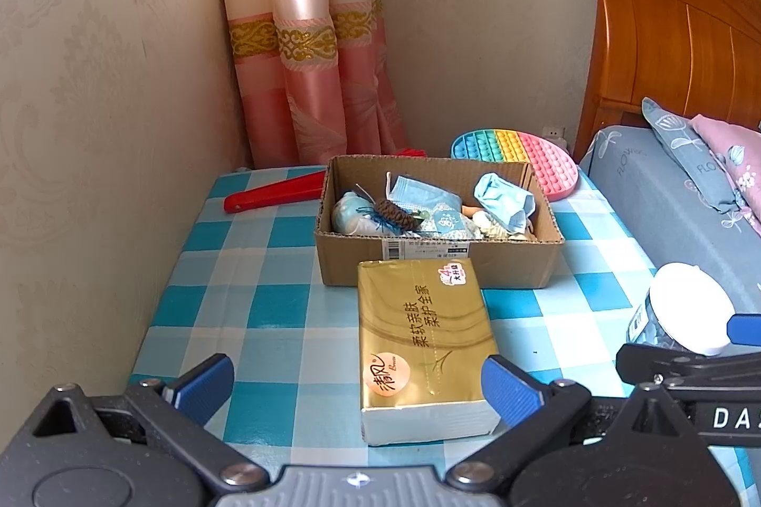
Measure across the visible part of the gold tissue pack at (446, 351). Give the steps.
Physical span ~ 9.3 cm
Edges: (359, 353), (498, 350)
Apparent span = sqrt((498 - 359)**2 + (353 - 350)**2) = 139 px
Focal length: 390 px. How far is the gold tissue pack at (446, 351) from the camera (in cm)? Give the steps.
Depth = focal length * physical span / apparent span = 390 * 9.3 / 139 = 26.1 cm
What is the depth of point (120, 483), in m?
0.052
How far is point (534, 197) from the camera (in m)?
0.388
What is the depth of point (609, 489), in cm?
4.9
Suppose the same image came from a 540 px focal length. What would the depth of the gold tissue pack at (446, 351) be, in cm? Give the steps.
Depth = focal length * physical span / apparent span = 540 * 9.3 / 139 = 36.1 cm
